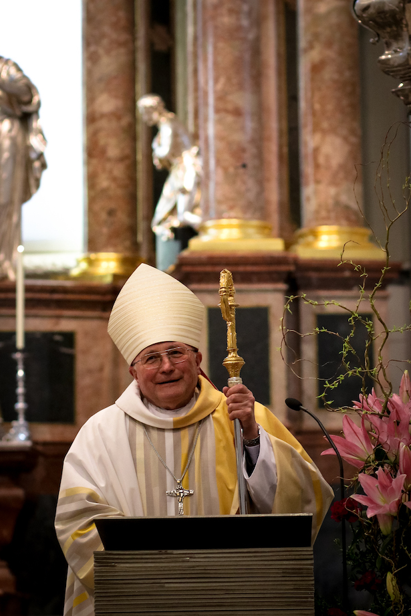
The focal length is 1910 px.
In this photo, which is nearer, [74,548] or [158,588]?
[158,588]

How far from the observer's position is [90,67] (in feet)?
51.5

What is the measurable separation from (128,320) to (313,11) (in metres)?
7.66

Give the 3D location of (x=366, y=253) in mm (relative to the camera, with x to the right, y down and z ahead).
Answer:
(1109, -377, 13134)

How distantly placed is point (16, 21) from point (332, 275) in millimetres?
5317

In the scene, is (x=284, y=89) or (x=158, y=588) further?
(x=284, y=89)

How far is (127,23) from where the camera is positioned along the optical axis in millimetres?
15745

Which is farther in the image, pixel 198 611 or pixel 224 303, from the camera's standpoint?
pixel 224 303

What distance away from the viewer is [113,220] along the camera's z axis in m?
15.5

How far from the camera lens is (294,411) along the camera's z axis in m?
12.9

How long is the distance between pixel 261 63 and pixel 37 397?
3.43m

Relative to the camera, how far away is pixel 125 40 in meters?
15.7

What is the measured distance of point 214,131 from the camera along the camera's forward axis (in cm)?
1340

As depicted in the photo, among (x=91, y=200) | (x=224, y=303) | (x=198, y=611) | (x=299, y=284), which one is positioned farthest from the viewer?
(x=91, y=200)

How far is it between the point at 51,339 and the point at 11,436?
1717 millimetres

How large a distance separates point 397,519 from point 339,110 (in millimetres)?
9740

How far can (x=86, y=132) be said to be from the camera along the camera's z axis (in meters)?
15.7

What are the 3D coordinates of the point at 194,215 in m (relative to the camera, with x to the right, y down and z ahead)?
(-0.09, -0.72, 14.79)

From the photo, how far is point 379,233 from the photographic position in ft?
51.1

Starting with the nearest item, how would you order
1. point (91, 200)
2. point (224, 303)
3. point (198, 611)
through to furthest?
point (198, 611)
point (224, 303)
point (91, 200)

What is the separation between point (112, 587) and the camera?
4301 mm

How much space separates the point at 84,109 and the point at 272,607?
11870mm

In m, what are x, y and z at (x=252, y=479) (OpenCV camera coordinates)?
(0.15, 0.56, 6.25)
